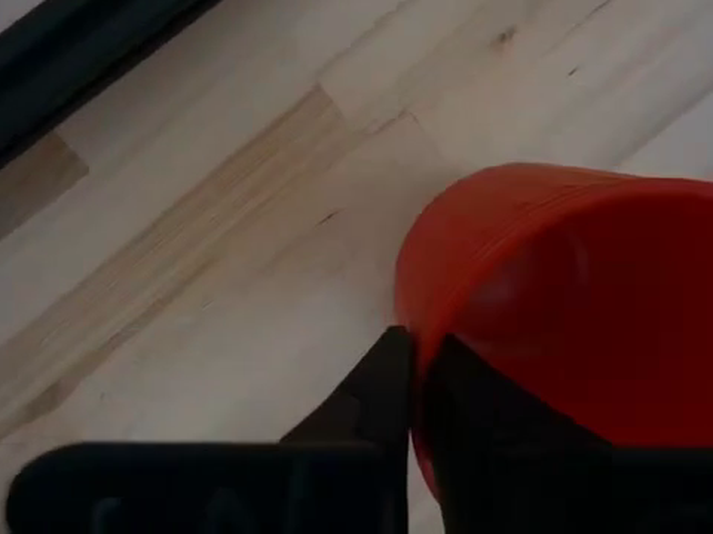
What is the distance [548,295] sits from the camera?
6.86 inches

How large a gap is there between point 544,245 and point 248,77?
0.118 meters

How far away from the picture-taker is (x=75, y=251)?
0.163m

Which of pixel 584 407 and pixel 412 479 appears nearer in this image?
pixel 584 407

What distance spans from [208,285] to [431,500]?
0.127 meters

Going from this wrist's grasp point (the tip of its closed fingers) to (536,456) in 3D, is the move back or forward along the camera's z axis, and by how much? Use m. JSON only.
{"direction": "back", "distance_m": 0.058}

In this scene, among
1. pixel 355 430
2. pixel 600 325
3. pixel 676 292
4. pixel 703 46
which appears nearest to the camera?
pixel 355 430

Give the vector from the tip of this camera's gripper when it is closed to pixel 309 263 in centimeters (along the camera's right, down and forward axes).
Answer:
(-3.2, -2.1, 6.7)

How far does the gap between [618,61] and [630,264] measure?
0.089 metres

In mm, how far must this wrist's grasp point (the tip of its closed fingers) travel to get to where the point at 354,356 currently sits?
79

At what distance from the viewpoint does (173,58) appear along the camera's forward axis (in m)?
0.159

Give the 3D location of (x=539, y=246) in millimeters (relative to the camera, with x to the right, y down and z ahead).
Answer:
(66, -7, 171)

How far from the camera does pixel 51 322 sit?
16.6 centimetres

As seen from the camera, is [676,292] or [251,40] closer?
[676,292]

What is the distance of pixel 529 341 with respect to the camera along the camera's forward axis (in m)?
0.175

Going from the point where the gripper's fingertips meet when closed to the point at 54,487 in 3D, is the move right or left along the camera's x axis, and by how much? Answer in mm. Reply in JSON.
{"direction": "left", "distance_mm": 37}

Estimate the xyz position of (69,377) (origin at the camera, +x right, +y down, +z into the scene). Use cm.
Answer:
(-10.0, 3.8, 17.0)

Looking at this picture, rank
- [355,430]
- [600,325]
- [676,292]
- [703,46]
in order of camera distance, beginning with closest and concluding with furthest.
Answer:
1. [355,430]
2. [676,292]
3. [600,325]
4. [703,46]

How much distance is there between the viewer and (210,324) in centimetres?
17.4

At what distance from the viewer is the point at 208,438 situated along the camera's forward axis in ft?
0.594

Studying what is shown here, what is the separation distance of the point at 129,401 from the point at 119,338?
23 mm

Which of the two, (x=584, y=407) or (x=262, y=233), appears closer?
(x=584, y=407)

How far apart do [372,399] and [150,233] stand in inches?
4.88

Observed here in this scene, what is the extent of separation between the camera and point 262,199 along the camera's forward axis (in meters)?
0.170

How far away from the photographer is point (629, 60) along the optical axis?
0.183 metres

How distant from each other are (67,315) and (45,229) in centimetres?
3.0

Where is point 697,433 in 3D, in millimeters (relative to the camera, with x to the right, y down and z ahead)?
(85, 41, 114)
